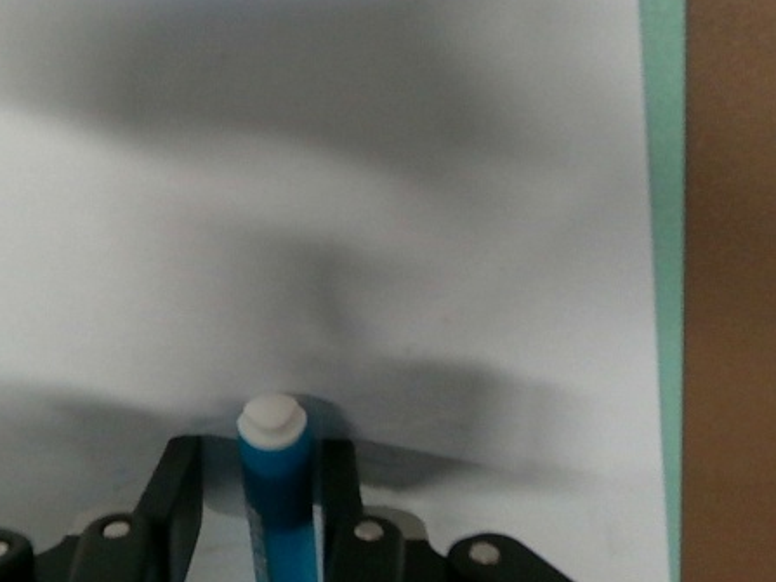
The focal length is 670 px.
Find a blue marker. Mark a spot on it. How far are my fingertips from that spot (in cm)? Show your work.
Where the fingertips would meet: at (265, 482), depth ≈ 16.4 cm
Blue marker: at (276, 442), depth ≈ 14.0 cm
Ahead = object depth - fingertip depth = 14.0 - 16.4 = -2.4 cm
Right of the fingertips ≈ 0.4 cm
Down from the fingertips ≈ -1.7 cm
Distance = sqrt(ahead^2 + right^2 + down^2) = sqrt((-2.4)^2 + 0.4^2 + (-1.7)^2) = 3.0 cm
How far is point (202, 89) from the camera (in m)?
0.13
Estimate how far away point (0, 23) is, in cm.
12.5
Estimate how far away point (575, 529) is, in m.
0.17
